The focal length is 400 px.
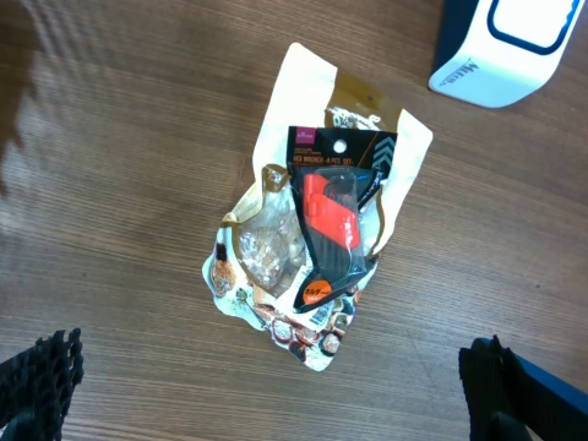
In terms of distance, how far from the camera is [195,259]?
0.305 metres

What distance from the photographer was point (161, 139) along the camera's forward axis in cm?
30.1

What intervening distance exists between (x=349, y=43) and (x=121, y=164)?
21.9 cm

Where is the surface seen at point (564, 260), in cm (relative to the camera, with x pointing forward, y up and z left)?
(41.3, -4.0, -27.0)

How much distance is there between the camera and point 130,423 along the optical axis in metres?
0.286

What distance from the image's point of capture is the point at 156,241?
0.973ft

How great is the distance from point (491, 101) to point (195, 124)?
271 mm

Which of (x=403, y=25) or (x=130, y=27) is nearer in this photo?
(x=130, y=27)

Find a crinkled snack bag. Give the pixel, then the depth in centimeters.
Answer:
[270, 265], 28.8 centimeters

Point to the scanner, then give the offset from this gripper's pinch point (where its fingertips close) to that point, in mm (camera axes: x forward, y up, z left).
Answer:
(500, 44), offset (225, 171, -168)

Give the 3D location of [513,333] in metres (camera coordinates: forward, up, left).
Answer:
(0.392, -0.108, -0.209)

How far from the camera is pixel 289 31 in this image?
336mm

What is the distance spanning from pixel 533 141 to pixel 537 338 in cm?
19.4

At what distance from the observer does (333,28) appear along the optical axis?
0.348 meters

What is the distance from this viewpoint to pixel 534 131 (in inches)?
16.10

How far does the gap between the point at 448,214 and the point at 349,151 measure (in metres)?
0.133

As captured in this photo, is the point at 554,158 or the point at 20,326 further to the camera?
the point at 554,158

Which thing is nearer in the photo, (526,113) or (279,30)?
(279,30)

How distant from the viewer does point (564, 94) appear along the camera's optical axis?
0.423 m
